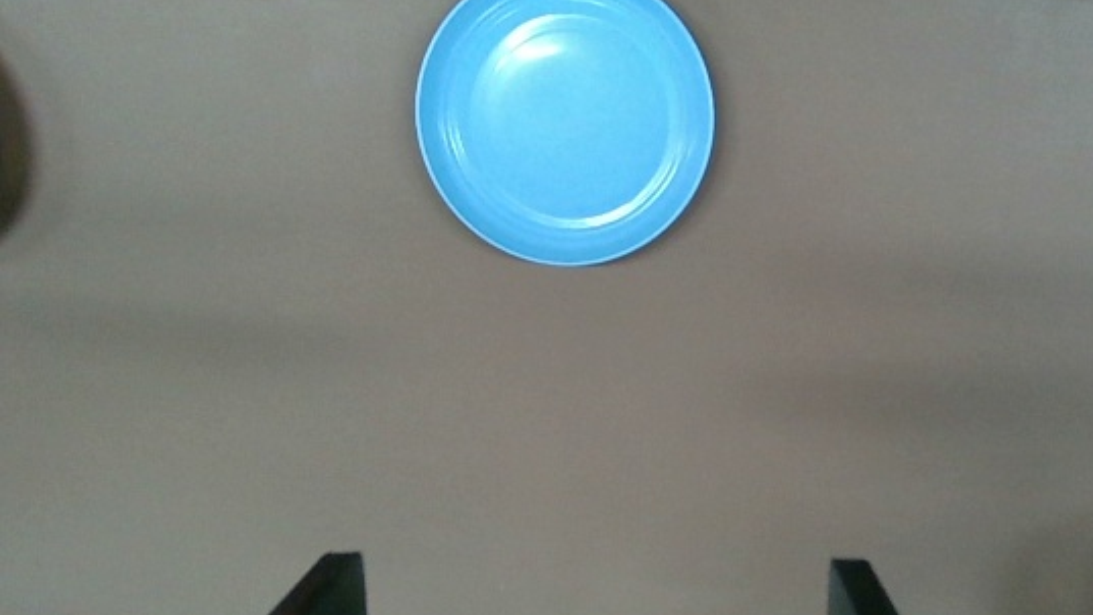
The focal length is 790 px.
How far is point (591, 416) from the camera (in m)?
0.603
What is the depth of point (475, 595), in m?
0.647
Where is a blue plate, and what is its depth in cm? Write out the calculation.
Location: (562, 88)
Edge pixels: (416, 113), (713, 113)
Span in pixels = 713 − 416 = 297 px
Actual span ≈ 19.9 cm
Depth = focal length × actual span / span in pixels = 790 × 19.9 / 297 = 52.9 cm
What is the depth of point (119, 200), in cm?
56.8
